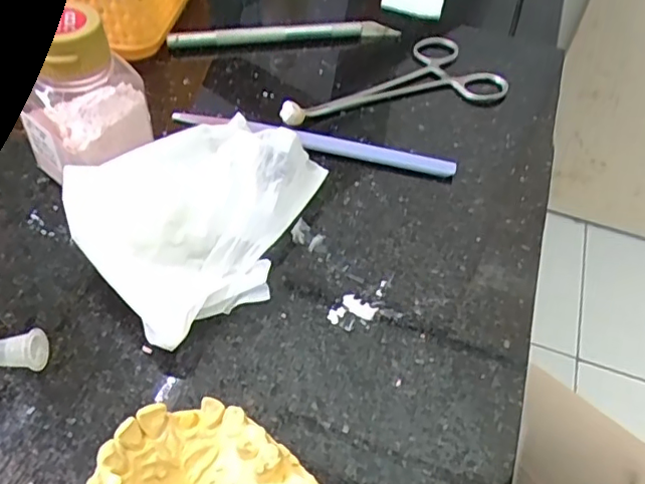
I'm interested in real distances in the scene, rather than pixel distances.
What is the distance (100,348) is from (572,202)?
51.57 inches

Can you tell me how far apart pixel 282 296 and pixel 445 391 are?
0.070 m

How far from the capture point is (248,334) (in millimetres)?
213

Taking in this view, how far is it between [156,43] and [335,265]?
0.578ft

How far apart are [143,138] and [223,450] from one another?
137 millimetres

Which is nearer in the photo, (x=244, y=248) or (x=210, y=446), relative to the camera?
(x=210, y=446)

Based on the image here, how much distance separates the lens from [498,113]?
0.314 m

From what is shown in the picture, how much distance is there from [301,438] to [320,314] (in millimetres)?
49

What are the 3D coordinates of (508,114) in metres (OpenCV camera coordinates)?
(0.100, -0.068, 0.312)

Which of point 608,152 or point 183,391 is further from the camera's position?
point 608,152

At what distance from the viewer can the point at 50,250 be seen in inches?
9.06

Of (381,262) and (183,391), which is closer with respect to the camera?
(183,391)

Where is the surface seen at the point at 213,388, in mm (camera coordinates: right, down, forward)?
(-37, 50, 199)

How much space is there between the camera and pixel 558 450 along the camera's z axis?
1.508 ft

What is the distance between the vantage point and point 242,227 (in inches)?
8.98

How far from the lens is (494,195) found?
27.2 cm

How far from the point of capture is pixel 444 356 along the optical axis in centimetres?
21.3

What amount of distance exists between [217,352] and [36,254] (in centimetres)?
8.6

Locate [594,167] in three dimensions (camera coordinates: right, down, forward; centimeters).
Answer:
(58.9, -16.2, 125.8)

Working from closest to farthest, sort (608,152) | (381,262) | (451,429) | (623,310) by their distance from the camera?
(451,429) < (381,262) < (608,152) < (623,310)

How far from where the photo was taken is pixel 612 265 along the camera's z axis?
1405 mm

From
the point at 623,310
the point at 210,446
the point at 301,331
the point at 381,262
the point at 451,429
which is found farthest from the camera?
the point at 623,310

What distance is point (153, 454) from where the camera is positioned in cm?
16.4
